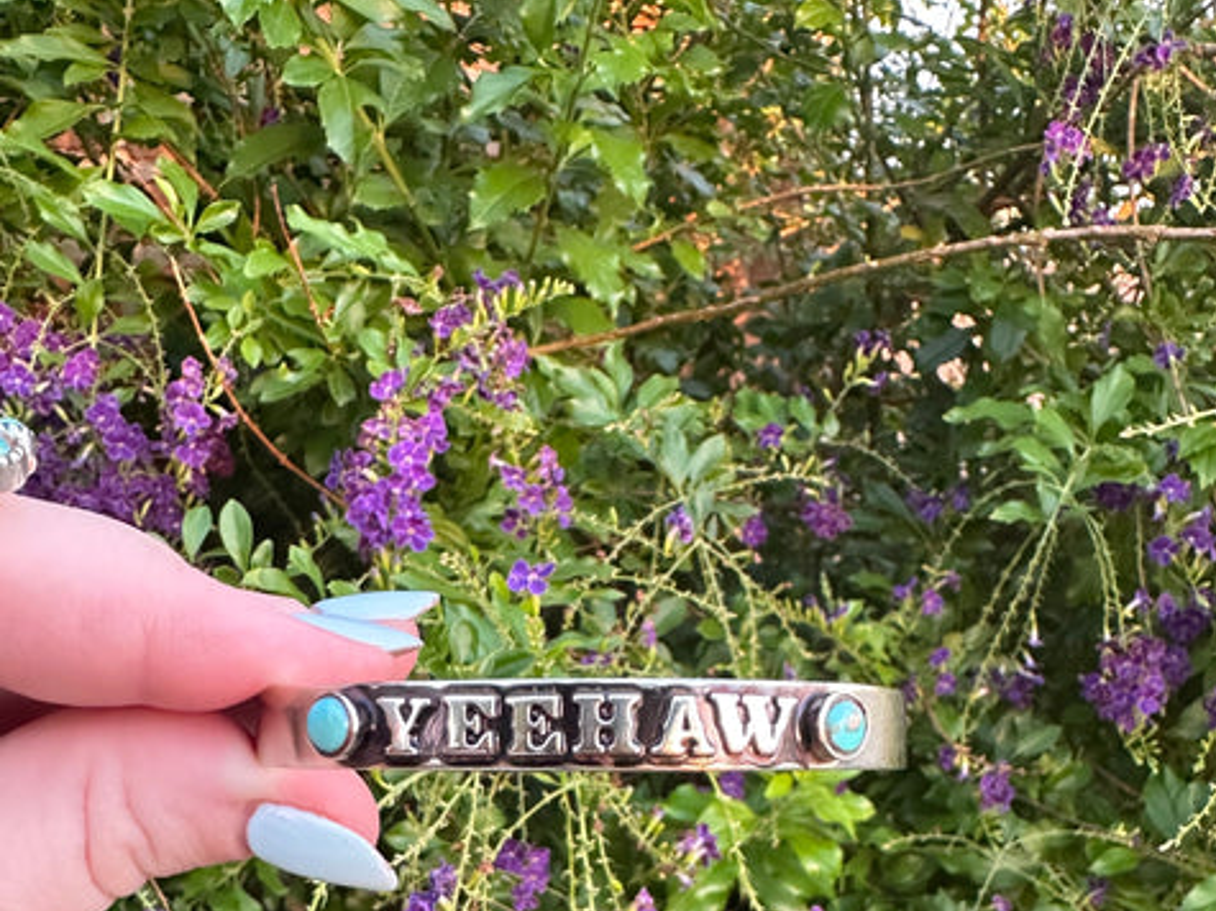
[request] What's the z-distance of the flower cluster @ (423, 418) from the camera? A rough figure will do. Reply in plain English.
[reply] Looks like 46 cm.
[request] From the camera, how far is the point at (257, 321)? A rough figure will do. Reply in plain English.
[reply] About 47 cm from the camera.
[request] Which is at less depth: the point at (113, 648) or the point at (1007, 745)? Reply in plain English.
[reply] Pretty sure it's the point at (113, 648).
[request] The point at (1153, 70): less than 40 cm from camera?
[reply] Nope.
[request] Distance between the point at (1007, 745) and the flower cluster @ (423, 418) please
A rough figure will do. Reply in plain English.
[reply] The distance is about 17 cm.
